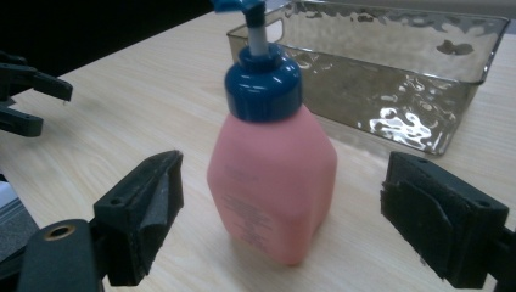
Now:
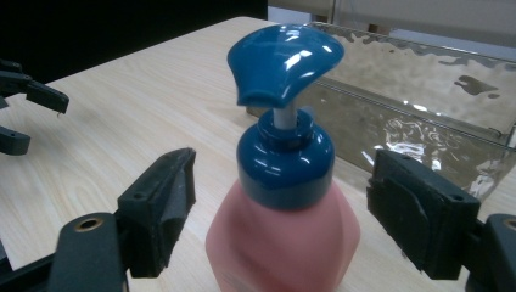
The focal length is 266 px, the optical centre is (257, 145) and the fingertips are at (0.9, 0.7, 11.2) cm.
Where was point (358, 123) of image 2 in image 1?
[339, 85]
